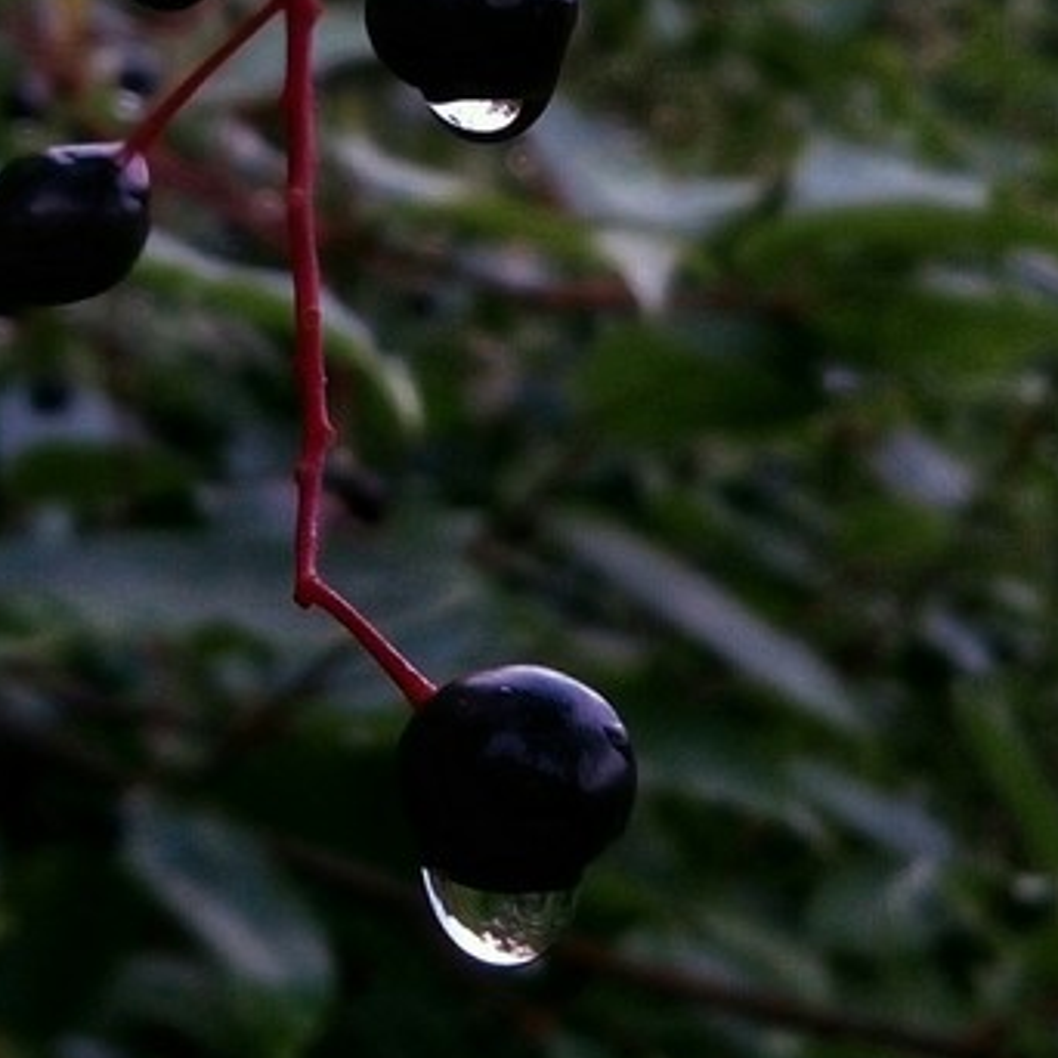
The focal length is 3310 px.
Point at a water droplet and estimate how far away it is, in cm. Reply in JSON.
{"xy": [499, 920], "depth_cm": 12.9}
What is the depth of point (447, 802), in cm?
12.6
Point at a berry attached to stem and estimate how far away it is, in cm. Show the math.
Pixel: (511, 802)
Endpoints: (490, 960), (533, 666)
Size in the image = sqrt((533 - 490)**2 + (960 - 666)**2) = 297 px
Actual size ~ 1.1 cm
Distance from the camera = focal length * actual size / size in the image = 3310 * 1.1 / 297 = 12.3 cm
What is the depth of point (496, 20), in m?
0.131
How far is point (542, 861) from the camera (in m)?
0.126
